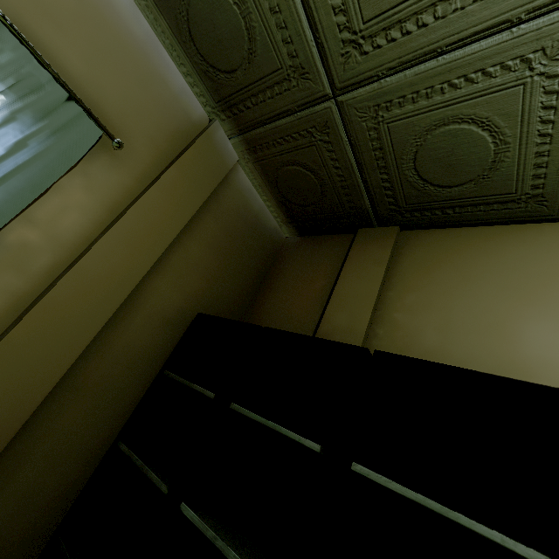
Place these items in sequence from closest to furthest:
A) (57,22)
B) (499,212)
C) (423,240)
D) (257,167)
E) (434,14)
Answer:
(434,14)
(57,22)
(499,212)
(423,240)
(257,167)

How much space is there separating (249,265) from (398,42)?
1631 millimetres

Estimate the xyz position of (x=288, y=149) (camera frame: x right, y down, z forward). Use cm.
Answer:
(6, -87, 188)

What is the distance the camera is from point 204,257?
1.98 m

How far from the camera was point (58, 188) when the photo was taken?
132 centimetres

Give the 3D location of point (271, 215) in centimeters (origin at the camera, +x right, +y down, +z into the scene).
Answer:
(-7, -58, 251)

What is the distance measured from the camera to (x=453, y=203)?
169 cm

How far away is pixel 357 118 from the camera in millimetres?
1530

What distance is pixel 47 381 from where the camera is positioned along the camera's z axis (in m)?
1.29

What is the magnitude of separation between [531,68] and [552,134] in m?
0.31

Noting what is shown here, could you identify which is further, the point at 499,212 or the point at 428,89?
the point at 499,212

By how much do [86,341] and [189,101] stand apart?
1.58 meters

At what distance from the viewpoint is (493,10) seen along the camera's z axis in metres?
1.02

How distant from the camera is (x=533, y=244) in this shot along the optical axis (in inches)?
59.7

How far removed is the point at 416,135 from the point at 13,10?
190 cm

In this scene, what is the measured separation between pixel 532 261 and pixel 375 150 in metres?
1.02

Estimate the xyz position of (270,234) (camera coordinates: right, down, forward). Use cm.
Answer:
(-8, -40, 251)

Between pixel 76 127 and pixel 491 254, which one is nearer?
pixel 76 127

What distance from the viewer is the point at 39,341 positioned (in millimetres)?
1255

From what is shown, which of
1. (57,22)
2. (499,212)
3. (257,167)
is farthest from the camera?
(257,167)

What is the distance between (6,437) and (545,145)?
271 centimetres

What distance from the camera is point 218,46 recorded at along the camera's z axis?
1.54m
